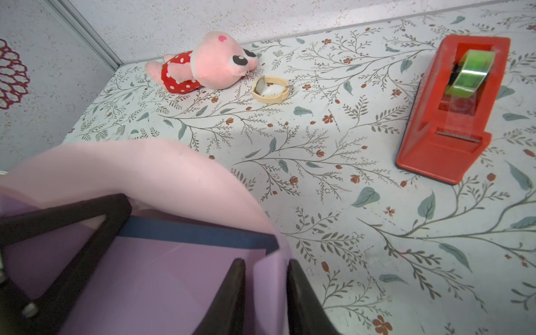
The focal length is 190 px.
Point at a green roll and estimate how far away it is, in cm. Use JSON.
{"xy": [471, 70], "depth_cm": 18.7}
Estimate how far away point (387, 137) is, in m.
0.26
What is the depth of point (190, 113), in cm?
38.4
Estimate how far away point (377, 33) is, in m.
0.36
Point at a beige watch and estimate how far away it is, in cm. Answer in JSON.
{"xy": [267, 99], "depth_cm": 32.3}
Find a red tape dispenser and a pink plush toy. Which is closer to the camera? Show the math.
Red tape dispenser: pixel (445, 141), depth ≈ 17.5 cm
Pink plush toy: pixel (213, 66), depth ≈ 32.8 cm
Compare the depths: 17.5 < 32.8
Closer to the camera: red tape dispenser
